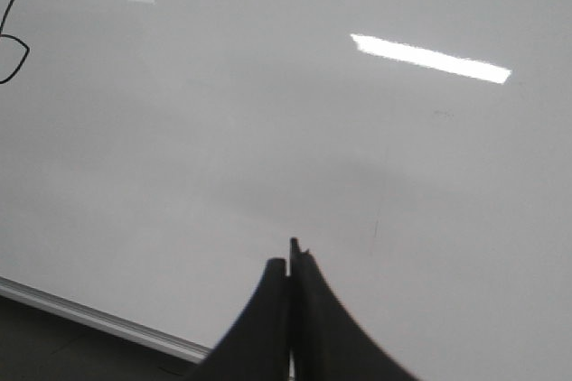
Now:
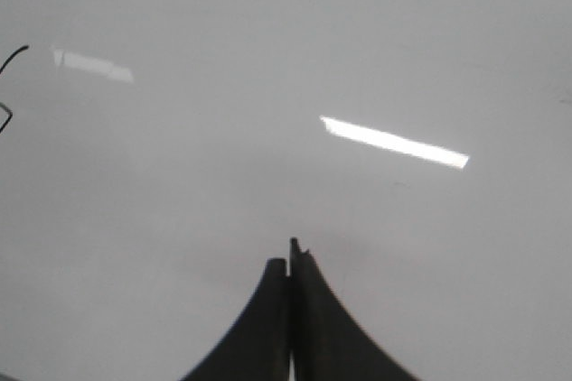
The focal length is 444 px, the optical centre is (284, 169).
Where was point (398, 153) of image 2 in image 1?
[437, 71]
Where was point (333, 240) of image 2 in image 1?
[366, 166]
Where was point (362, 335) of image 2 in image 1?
on the gripper
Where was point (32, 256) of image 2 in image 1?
[70, 190]
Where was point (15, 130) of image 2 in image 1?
[35, 64]
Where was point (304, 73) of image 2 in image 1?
out of view
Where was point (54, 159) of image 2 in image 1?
[79, 92]
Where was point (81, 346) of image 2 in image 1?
[126, 271]
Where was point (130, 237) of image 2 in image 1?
[162, 169]
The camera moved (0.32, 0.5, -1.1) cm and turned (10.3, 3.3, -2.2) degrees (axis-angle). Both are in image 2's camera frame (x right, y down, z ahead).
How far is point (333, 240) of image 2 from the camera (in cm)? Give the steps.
Same point in image 1: (366, 166)
Lens distortion: small
Without the rotation = (366, 166) rotated by (-10.3, -3.3, 2.2) degrees = (339, 249)
Shift in y = 249 - 240 = 9 px, too small to triangulate
Depth by eye ~ 34.6 cm
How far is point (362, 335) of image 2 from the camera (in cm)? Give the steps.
Same point in image 1: it moves with the camera, so can't triangulate
Depth by eye ~ 7.8 cm
